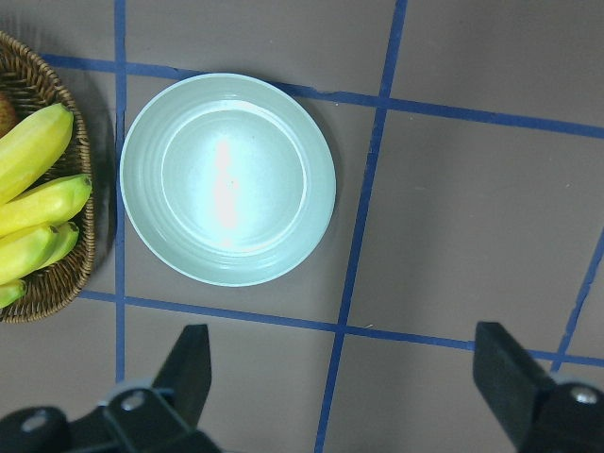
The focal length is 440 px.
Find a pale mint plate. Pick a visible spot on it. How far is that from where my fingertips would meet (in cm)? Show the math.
Where the fingertips would meet: pixel (340, 332), depth: about 15.9 cm
Pale mint plate: pixel (227, 175), depth: about 41.6 cm
Forward = object depth - fingertip depth = 41.6 - 15.9 = 25.7 cm
Right of the fingertips: about -8.8 cm
Down from the fingertips: about -8.6 cm
Straight-line distance = sqrt(forward^2 + right^2 + down^2) = sqrt(25.7^2 + (-8.8)^2 + (-8.6)^2) = 28.5 cm
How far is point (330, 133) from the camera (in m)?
0.408
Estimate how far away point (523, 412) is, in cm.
11.0
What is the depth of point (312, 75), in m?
0.393
